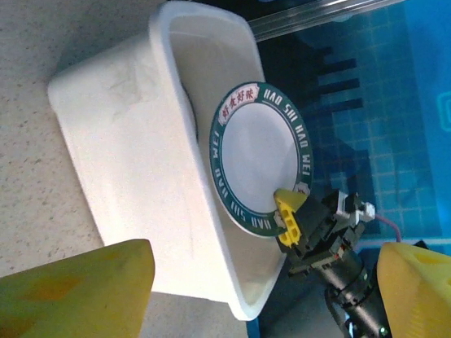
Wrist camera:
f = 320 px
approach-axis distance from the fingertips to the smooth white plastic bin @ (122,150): 0.20 meters
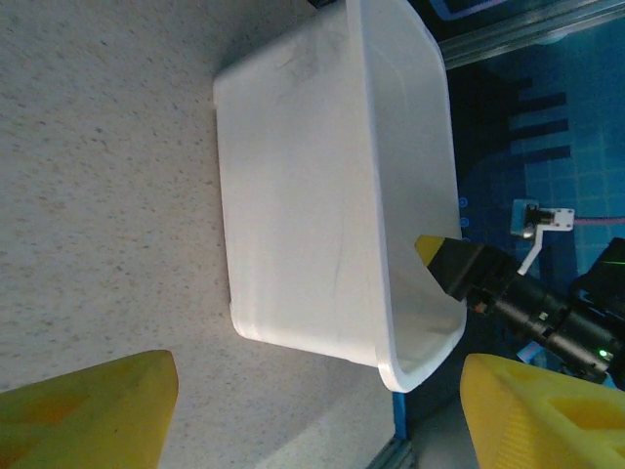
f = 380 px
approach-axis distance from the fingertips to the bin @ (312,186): 0.22 meters
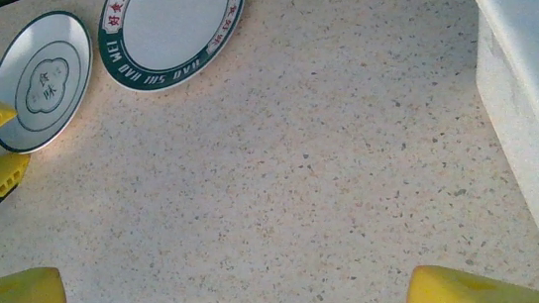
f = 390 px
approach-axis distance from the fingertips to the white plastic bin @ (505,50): 0.04 meters
